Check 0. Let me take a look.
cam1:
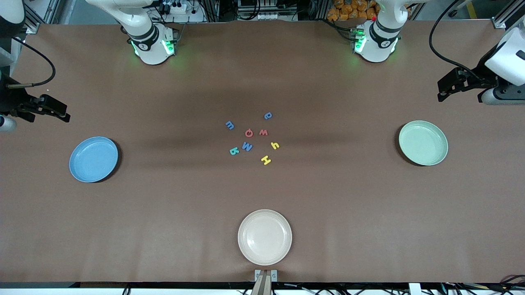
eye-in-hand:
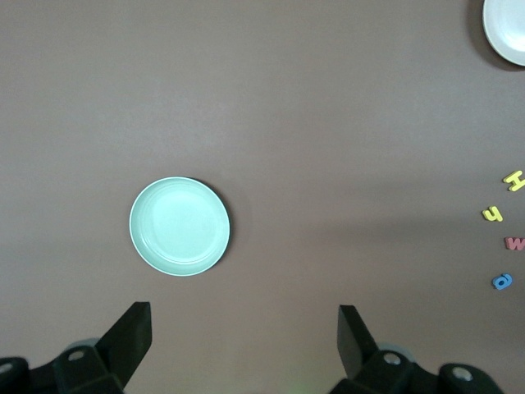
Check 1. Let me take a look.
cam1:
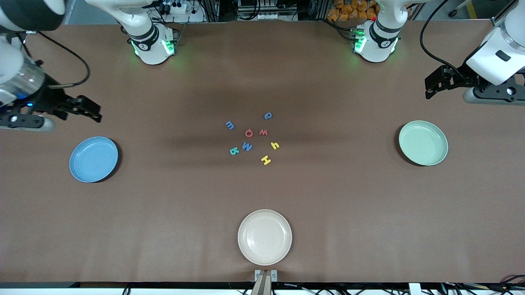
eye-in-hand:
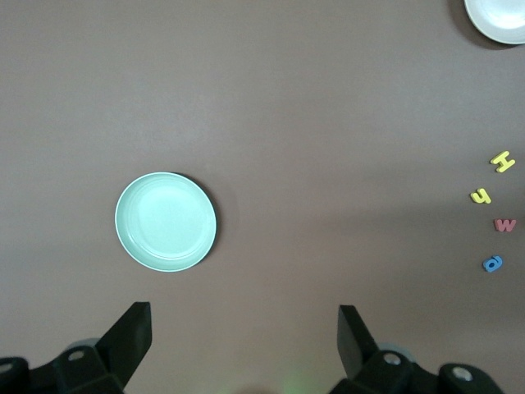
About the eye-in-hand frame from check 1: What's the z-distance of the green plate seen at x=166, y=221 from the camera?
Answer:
about 637 mm
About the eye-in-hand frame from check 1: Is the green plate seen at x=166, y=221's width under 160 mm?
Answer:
no
